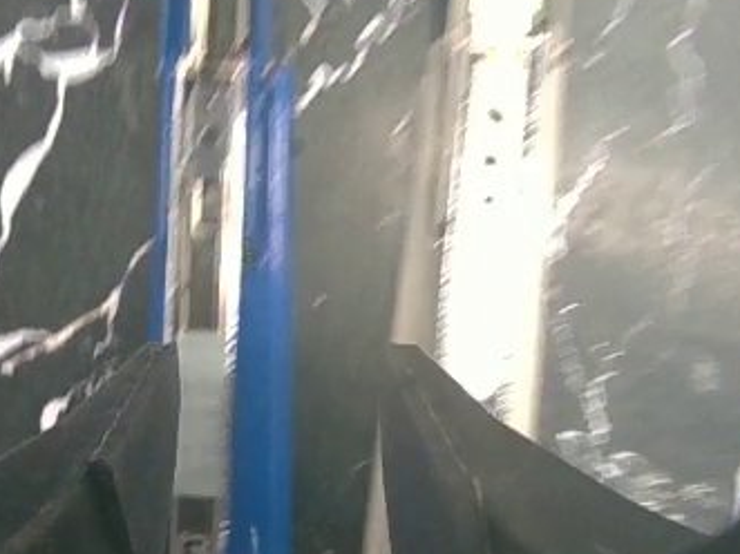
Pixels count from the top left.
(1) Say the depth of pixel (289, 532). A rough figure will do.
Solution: 24 cm
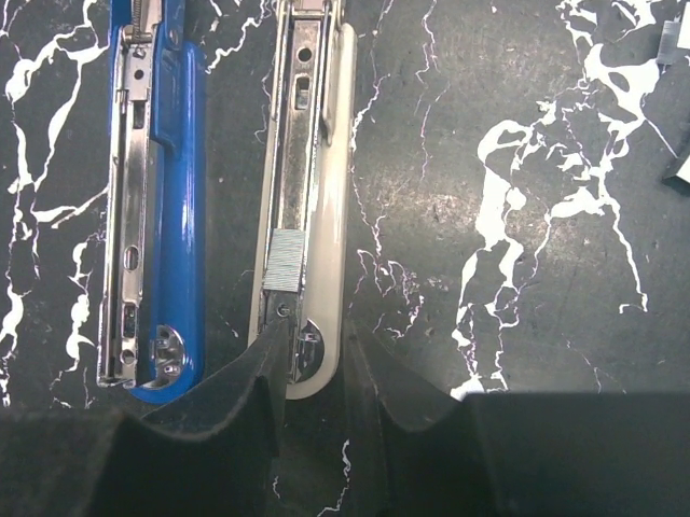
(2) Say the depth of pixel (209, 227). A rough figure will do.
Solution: 20 cm
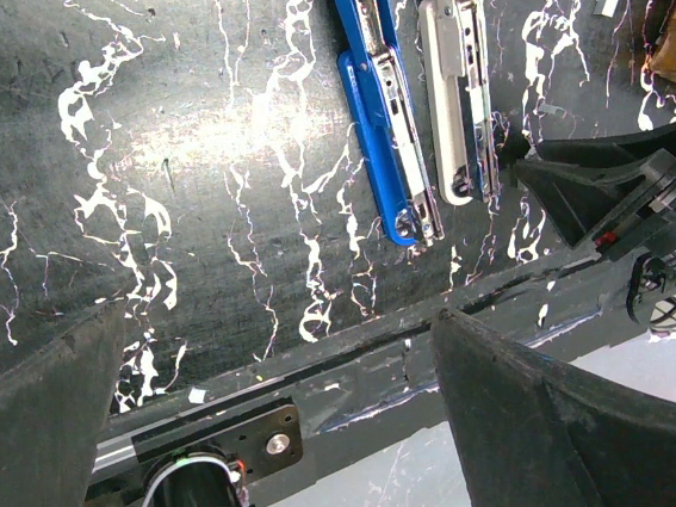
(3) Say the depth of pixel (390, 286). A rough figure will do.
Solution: 43 cm
